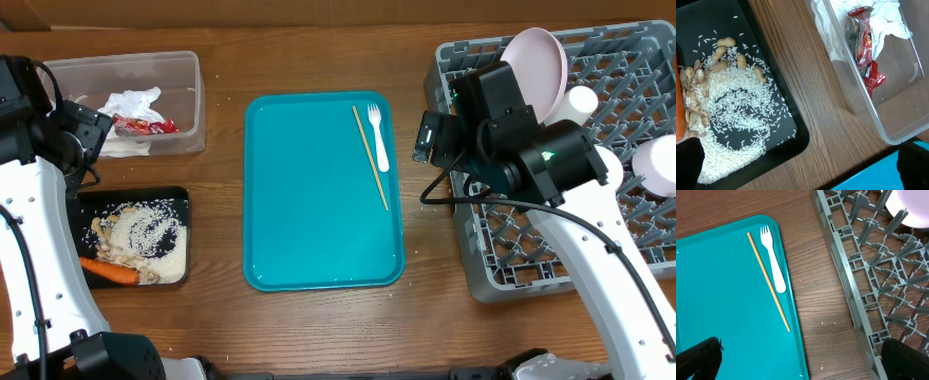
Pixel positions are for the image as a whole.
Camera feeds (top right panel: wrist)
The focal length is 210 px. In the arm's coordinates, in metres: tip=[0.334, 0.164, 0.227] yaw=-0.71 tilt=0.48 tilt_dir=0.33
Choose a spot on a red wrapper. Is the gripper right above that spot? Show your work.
Red wrapper: at (867, 45)
Where the gripper would land: (762, 91)
Offset right in the image ≈ 0.146 m
Offset up in the image ≈ 0.071 m
Image right, in the arm's axes = (cos(yaw), sin(yaw)) = (cos(-0.71), sin(-0.71)) = (0.758, -0.652)
Image up, in the arm's axes = (-sin(yaw), cos(yaw)) = (0.652, 0.758)
Move = offset right · image right + offset up · image up = 0.146 · (0.758, -0.652) + 0.071 · (0.652, 0.758) = (0.157, -0.041) m
Target = tip + move = (0.334, 0.164) + (0.157, -0.041) = (0.491, 0.123) m
Length of the move = √(0.157² + (-0.041)²) = 0.162 m
Lined up (within 0.02 m)? 0.162 ≥ 0.02, so no
